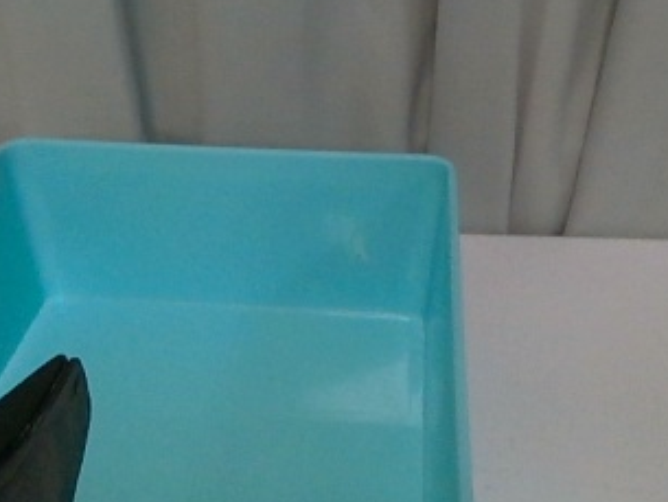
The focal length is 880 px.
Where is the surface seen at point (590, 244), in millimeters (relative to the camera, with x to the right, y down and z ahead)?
(166, -5, 566)

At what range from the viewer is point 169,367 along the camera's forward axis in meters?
0.466

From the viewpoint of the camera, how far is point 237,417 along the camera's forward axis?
17.19 inches

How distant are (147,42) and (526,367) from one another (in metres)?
0.277

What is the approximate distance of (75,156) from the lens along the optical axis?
0.461 meters

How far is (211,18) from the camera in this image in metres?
0.465

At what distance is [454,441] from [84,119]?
0.318 metres

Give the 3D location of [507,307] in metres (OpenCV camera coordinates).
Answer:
(0.101, 0.033, 0.514)

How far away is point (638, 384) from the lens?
1.523ft

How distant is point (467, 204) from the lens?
54.6 centimetres

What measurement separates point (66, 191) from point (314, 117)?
0.477 ft

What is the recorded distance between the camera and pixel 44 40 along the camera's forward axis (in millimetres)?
475

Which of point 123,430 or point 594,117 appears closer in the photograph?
point 123,430

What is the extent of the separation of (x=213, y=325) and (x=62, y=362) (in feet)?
1.307

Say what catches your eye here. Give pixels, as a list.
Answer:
- turquoise bin [445,277]

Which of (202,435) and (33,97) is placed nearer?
(202,435)

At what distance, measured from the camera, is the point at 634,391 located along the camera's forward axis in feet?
1.508
